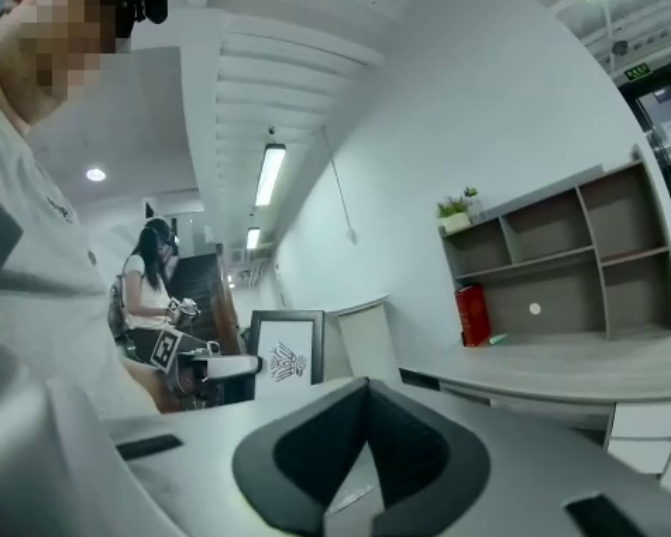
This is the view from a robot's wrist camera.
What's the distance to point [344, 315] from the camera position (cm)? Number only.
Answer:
118.6
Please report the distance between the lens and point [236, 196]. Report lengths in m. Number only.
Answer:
2.879
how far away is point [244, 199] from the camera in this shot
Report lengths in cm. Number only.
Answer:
300.2
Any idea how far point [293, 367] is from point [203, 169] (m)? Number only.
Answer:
2.392
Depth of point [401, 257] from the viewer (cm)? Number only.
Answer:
137.2
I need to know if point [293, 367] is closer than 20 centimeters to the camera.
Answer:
nope
